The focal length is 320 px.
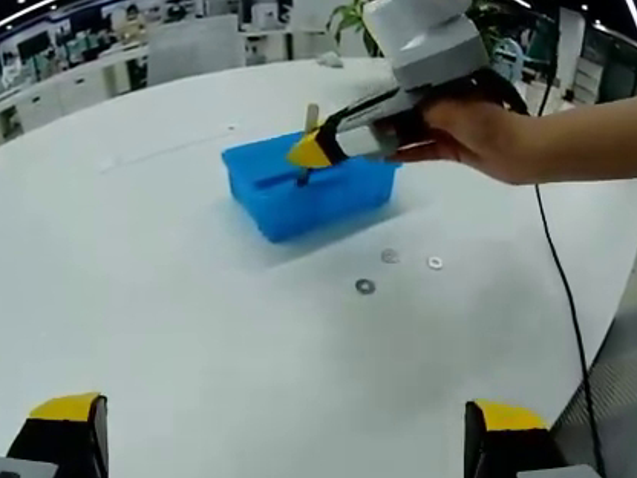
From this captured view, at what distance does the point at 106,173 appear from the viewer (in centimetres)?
42.0

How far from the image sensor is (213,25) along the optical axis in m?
1.20

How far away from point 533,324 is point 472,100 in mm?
200

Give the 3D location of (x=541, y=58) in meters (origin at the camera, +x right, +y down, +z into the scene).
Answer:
(1.266, -0.990, 1.285)

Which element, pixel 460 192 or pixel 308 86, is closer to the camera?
pixel 460 192

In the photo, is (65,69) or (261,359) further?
(65,69)

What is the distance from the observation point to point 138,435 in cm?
16.3

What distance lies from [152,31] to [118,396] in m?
1.53

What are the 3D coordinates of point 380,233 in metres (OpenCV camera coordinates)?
(0.063, -0.005, 0.327)

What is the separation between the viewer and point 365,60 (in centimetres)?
107.0

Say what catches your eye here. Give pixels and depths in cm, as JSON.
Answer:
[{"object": "round table", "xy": [166, 308], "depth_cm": 24.6}, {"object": "container", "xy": [310, 192], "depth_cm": 29.4}]

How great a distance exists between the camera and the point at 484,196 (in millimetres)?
392

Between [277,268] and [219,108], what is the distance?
1.576ft

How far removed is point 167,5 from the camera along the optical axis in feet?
11.61

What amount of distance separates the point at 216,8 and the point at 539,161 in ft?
10.42

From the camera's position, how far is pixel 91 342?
0.694ft

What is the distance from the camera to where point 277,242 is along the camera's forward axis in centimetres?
31.1
